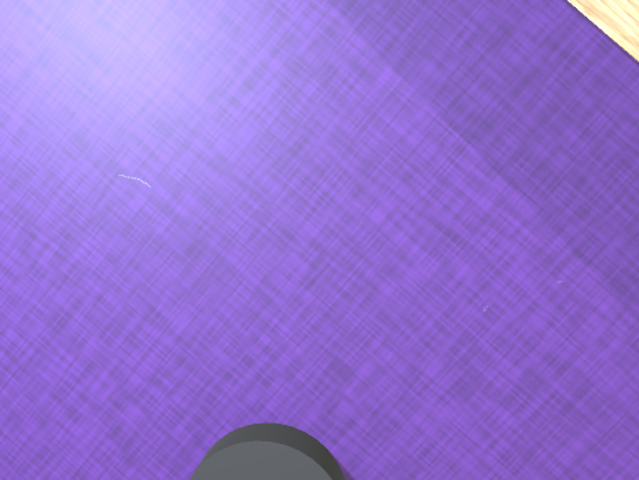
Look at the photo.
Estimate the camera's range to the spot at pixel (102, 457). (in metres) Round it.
0.25
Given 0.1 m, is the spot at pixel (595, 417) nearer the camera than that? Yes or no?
no
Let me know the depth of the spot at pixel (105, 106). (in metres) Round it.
0.24
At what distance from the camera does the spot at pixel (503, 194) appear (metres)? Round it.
0.23
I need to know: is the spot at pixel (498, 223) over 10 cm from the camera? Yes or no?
yes
